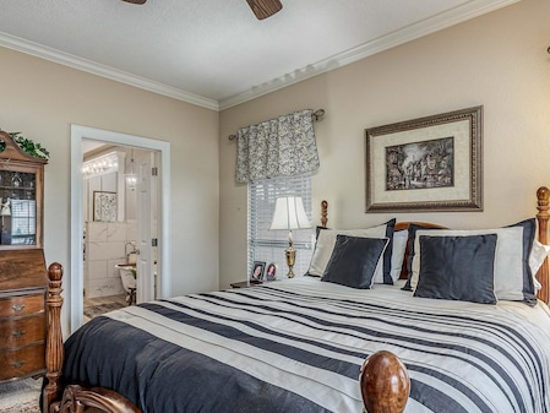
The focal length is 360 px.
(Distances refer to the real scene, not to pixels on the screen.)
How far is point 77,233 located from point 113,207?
11.3 feet

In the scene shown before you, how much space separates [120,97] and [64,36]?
0.82 m

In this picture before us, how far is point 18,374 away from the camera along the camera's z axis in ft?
8.29

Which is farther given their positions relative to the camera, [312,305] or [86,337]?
[312,305]

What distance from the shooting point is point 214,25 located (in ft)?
9.54

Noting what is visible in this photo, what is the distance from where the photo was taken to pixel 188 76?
3.86 m

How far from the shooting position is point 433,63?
2.96 meters

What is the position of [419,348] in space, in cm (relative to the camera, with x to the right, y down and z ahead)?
(48, 48, 122)

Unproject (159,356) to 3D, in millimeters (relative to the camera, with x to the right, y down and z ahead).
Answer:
(-407, 528, 1240)

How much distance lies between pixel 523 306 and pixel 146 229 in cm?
370

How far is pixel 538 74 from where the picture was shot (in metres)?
2.49

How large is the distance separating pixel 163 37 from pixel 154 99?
3.63 feet

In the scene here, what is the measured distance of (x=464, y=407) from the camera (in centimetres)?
90

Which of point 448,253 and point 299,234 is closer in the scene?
point 448,253

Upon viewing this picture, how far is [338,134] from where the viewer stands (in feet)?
11.5

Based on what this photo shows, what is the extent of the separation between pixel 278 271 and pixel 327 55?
85.9 inches

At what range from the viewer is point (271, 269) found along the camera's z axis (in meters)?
3.89

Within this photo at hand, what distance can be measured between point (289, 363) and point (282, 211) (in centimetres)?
232

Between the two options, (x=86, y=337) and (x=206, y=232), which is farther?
(x=206, y=232)

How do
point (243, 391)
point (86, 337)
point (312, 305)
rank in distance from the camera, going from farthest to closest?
1. point (312, 305)
2. point (86, 337)
3. point (243, 391)

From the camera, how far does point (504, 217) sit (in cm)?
255

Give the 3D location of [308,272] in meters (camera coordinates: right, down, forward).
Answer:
(0.27, 0.56, 3.05)

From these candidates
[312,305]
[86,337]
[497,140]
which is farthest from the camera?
[497,140]
